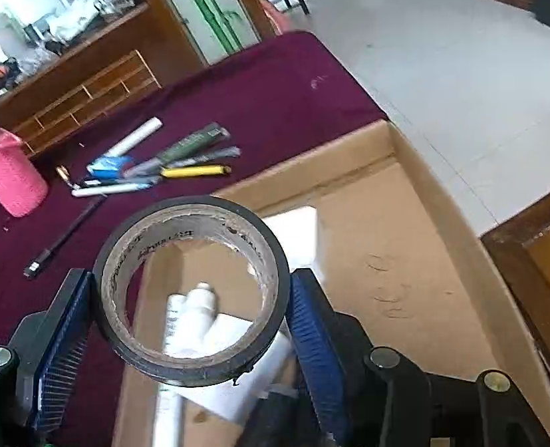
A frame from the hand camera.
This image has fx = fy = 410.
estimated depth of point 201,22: 48.4 inches.
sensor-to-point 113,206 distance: 17.9 inches.
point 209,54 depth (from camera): 51.3 inches.
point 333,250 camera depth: 10.8 inches.
